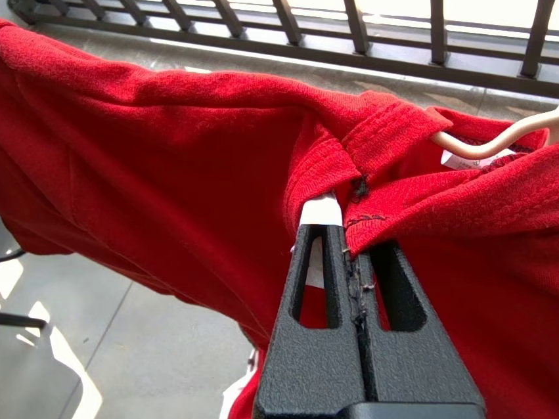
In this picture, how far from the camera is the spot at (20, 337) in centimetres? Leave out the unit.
112.6
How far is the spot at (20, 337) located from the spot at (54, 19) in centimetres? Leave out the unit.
80.2
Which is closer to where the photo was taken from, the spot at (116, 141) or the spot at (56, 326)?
spot at (116, 141)
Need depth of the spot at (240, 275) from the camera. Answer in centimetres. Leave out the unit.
15.8
